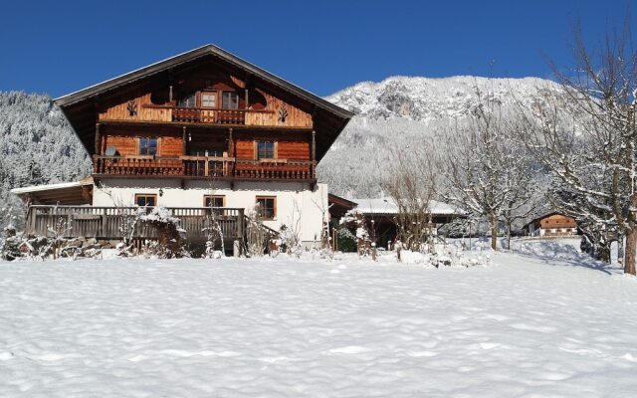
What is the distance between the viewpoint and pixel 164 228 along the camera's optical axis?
14555 millimetres

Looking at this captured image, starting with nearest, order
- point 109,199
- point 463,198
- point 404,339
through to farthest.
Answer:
point 404,339
point 109,199
point 463,198

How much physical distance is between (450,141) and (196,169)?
1538 cm

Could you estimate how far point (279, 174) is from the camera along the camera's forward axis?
2269cm

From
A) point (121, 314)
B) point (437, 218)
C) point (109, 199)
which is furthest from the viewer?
point (437, 218)

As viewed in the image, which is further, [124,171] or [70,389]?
[124,171]

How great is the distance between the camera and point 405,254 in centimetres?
1423

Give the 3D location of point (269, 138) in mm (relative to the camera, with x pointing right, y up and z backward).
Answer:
(-2409, 2944, -23641)

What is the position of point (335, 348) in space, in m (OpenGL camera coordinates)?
(0.19, -1.63, -5.27)

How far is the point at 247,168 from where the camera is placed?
22.7 m

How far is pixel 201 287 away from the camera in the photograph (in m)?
8.66

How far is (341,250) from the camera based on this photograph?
23.3 m

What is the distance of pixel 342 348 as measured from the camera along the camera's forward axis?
5.26 m

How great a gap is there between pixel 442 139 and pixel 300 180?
14131mm

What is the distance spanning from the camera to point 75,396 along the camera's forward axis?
13.0ft

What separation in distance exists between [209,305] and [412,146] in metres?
24.9

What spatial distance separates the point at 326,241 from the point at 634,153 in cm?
1128

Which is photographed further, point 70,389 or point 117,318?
point 117,318

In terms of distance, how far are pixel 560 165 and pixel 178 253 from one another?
13388mm

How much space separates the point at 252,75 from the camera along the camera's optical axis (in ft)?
77.3

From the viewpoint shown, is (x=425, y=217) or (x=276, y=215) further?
(x=276, y=215)

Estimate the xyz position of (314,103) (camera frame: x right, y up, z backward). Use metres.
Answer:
(-0.22, 4.63, -23.55)

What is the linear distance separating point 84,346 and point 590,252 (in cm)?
2582
